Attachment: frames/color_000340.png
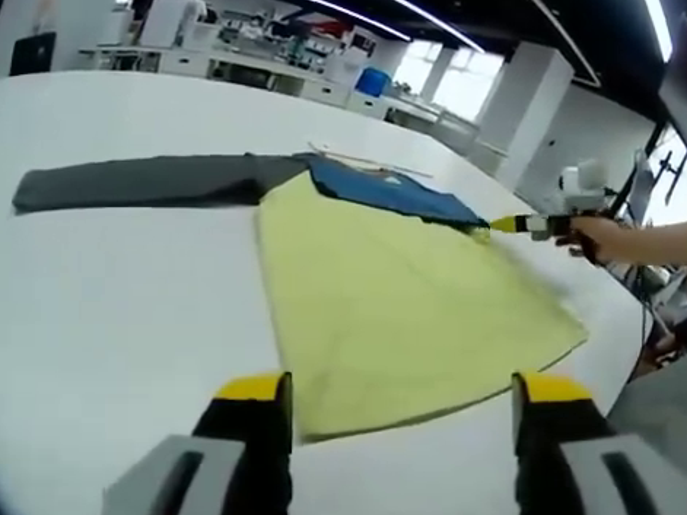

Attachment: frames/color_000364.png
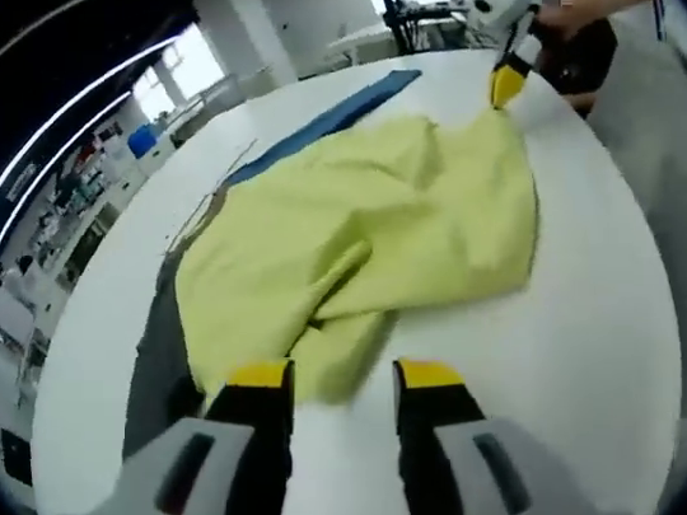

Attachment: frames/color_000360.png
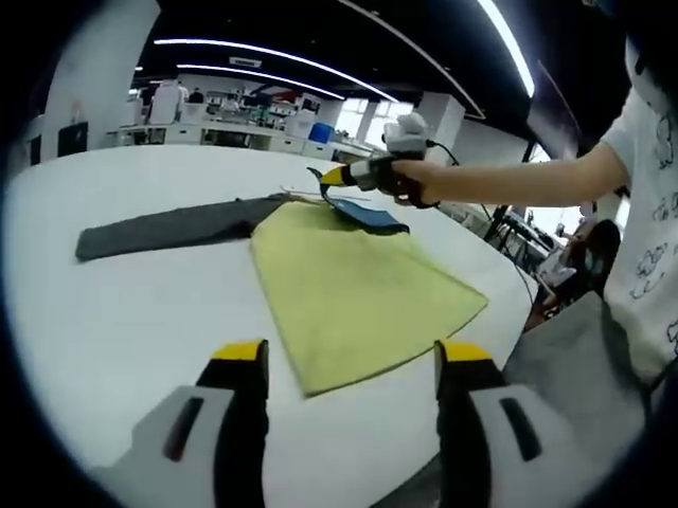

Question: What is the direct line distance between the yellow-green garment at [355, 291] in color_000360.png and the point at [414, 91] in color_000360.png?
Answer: 581 centimetres.

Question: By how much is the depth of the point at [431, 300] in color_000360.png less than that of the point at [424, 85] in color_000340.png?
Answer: 553 centimetres.

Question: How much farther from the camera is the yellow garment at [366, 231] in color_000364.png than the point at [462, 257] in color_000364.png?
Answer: 4 centimetres.

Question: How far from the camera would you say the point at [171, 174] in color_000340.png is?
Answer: 31 centimetres.

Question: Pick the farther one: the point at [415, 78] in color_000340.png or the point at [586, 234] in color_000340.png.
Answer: The point at [415, 78] in color_000340.png.

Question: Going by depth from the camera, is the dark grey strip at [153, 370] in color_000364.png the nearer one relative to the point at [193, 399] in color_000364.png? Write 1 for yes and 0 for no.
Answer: 0

